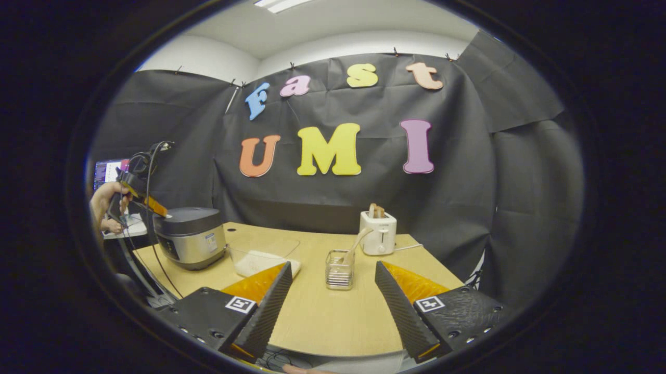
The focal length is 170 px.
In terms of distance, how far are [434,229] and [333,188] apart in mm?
565

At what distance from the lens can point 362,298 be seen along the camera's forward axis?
1.156ft

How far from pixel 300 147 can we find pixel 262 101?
0.594 m

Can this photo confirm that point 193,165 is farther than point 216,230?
Yes

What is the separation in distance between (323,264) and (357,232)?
36.9cm

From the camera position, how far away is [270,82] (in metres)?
0.968

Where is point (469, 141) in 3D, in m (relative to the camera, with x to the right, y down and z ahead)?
(0.685, -0.343, 0.580)

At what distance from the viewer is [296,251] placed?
657mm

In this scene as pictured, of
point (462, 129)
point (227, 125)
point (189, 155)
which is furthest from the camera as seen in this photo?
point (227, 125)

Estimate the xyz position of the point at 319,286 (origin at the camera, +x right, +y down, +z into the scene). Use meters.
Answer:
(-0.027, 0.258, 0.411)

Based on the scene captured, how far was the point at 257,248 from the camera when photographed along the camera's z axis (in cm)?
66.1

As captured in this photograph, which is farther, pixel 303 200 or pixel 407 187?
pixel 303 200

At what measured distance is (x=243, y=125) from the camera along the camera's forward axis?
40.35 inches

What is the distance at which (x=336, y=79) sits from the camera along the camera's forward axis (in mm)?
796

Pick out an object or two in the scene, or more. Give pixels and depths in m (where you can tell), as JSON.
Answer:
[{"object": "wooden table", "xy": [322, 322], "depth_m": 0.266}, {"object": "white toaster", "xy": [379, 234], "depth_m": 0.598}, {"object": "wooden spoon", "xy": [359, 237]}, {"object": "silver rice cooker", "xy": [190, 236], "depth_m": 0.347}, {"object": "clear chopstick holder", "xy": [339, 272]}]

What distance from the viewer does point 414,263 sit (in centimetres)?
52.4

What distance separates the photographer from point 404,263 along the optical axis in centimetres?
53.3

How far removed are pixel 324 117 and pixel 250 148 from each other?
540 millimetres
